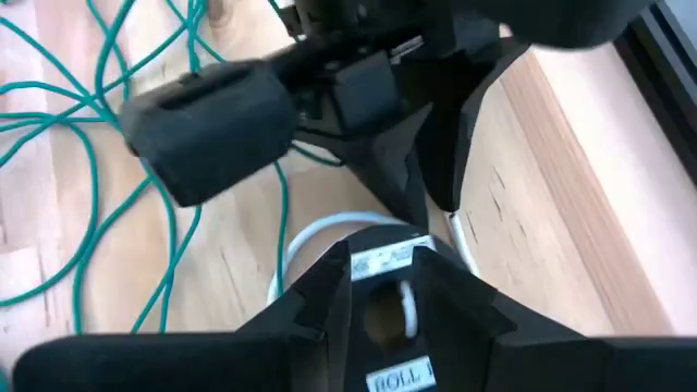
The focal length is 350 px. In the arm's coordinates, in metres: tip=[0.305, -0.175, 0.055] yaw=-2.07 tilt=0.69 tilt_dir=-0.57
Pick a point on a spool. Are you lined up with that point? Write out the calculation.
Spool: at (388, 316)
Where the gripper would land if lowered straight down: (374, 268)
Offset right in the image ≈ 0.006 m
Offset up in the image ≈ -0.016 m
Image right, in the arm's axes = (cos(yaw), sin(yaw)) = (cos(-2.07), sin(-2.07)) = (-0.479, -0.878)
Image up, in the arm's axes = (-sin(yaw), cos(yaw)) = (0.878, -0.479)
Move = offset right * image right + offset up * image up = 0.006 * (-0.479, -0.878) + (-0.016) * (0.878, -0.479) = (-0.017, 0.002) m
Target = tip + move = (0.305, -0.175) + (-0.017, 0.002) = (0.288, -0.173) m
Distance to move = sqrt((-0.017)^2 + 0.002^2) = 0.017 m
Lined up (within 0.02 m)? 0.017 < 0.02, so yes
